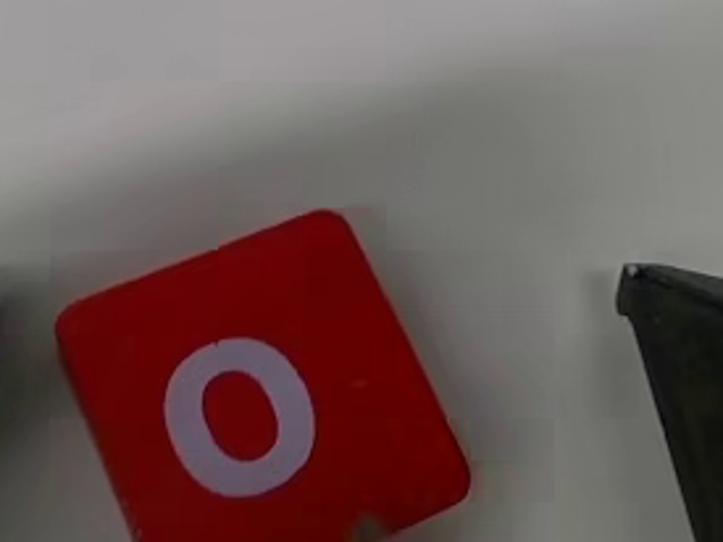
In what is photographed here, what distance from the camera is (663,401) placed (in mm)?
96

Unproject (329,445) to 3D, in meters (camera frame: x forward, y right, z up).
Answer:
(0.095, -0.003, -0.016)

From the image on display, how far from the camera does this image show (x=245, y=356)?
3.75 inches

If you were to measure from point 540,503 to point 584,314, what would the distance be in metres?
0.021

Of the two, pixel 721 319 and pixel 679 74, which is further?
pixel 679 74

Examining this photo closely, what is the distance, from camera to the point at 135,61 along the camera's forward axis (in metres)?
0.113

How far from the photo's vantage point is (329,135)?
0.378ft

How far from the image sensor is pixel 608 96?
4.87 inches

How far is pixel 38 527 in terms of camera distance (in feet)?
0.315

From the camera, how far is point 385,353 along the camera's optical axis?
9.9cm

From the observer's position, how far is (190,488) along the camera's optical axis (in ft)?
0.297

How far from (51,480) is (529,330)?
0.052 metres

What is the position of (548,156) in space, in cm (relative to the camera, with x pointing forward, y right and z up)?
(12.0, 2.0, 1.3)

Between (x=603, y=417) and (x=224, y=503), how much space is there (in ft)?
0.138

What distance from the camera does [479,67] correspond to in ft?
0.398

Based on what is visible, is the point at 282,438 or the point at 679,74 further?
the point at 679,74

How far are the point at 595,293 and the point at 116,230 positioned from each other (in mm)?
51

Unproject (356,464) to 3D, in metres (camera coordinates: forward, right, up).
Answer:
(0.095, -0.001, -0.017)

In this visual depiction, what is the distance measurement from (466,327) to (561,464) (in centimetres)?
1.6

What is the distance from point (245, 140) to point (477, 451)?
4.0cm
